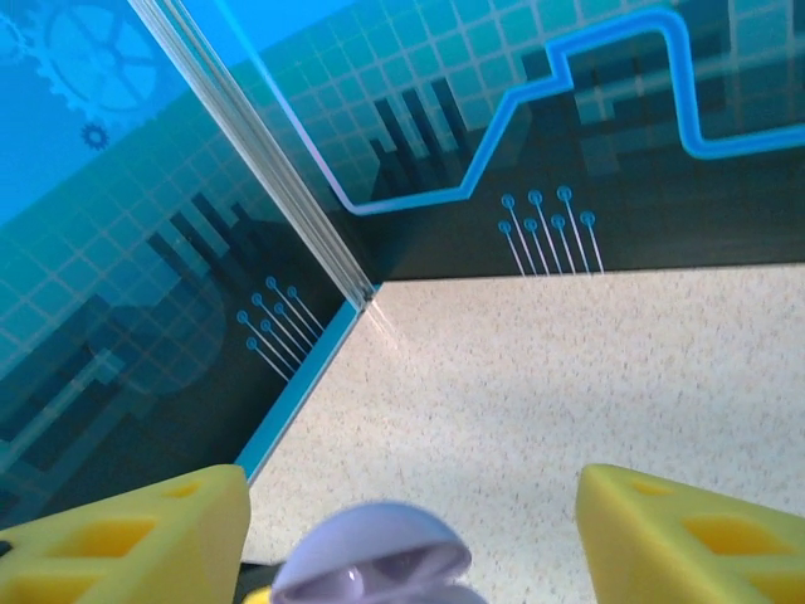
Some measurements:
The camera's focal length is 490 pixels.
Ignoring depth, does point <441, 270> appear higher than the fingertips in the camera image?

Yes.

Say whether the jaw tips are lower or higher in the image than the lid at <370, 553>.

Higher.

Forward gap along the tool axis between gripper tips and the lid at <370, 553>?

0.6 centimeters.

